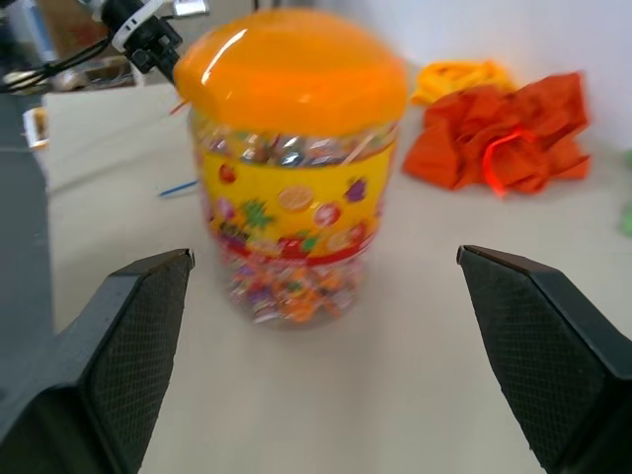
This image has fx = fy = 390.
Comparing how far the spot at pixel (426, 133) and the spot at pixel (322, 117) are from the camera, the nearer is the spot at pixel (322, 117).
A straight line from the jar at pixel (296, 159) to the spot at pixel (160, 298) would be 5.6 inches long.
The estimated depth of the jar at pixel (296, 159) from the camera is 8.3 inches.
